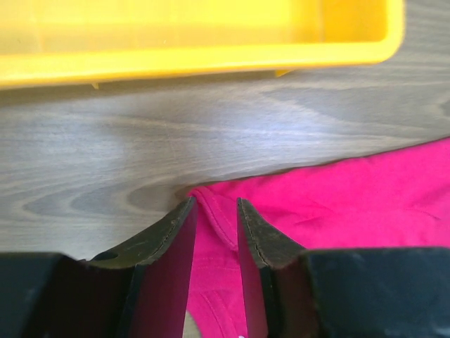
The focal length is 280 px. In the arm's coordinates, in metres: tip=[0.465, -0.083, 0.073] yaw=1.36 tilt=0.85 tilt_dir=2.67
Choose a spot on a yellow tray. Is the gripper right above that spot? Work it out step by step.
Yellow tray: pixel (57, 41)
Spot straight below the gripper: (200, 191)
Error right in the picture: about -0.087 m
Error up in the picture: about 0.096 m
Picture right, in the arm's axes = (cos(yaw), sin(yaw)) = (cos(1.36), sin(1.36)) = (0.209, 0.978)
Picture up, in the arm's axes = (-sin(yaw), cos(yaw)) = (-0.978, 0.209)
Move = error right * picture right + error up * picture up = -0.087 * (0.209, 0.978) + 0.096 * (-0.978, 0.209) = (-0.112, -0.065) m
Goal = tip + move = (0.465, -0.083) + (-0.112, -0.065) = (0.353, -0.148) m
Length of the move = sqrt((-0.112)^2 + (-0.065)^2) = 0.129 m
Lined up (within 0.02 m)? 0.129 >= 0.02, so no
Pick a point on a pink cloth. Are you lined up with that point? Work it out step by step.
Pink cloth: pixel (388, 198)
Spot straight below the gripper: (200, 191)
Error right in the picture: about 0.175 m
Error up in the picture: about -0.017 m
Picture right, in the arm's axes = (cos(yaw), sin(yaw)) = (cos(1.36), sin(1.36)) = (0.209, 0.978)
Picture up, in the arm's axes = (-sin(yaw), cos(yaw)) = (-0.978, 0.209)
Move = error right * picture right + error up * picture up = 0.175 * (0.209, 0.978) + (-0.017) * (-0.978, 0.209) = (0.053, 0.168) m
Goal = tip + move = (0.465, -0.083) + (0.053, 0.168) = (0.518, 0.085) m
Length of the move = sqrt(0.053^2 + 0.168^2) = 0.176 m
Lined up (within 0.02 m)? 0.176 >= 0.02, so no
